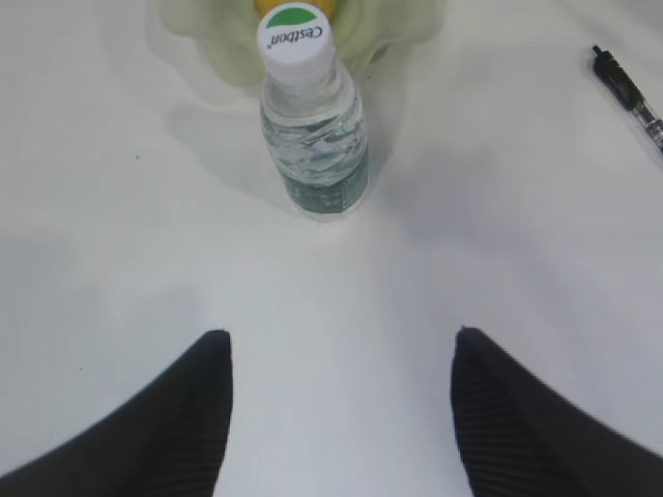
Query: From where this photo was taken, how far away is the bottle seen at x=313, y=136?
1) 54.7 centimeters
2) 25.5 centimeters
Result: 2) 25.5 centimeters
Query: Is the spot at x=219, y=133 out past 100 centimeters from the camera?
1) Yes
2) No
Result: 2) No
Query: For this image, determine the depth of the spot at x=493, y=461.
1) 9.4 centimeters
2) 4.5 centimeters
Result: 1) 9.4 centimeters
